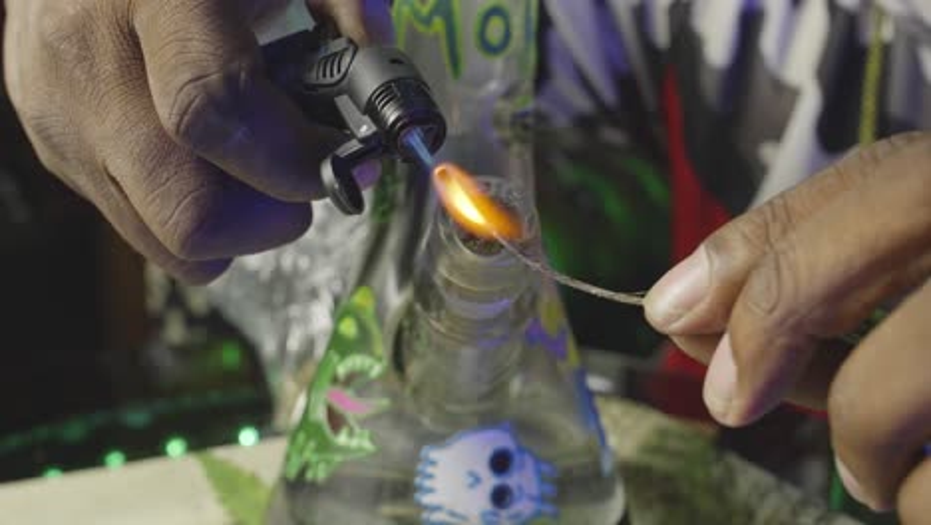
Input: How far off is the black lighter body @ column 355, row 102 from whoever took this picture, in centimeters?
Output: Its depth is about 42.9 cm.
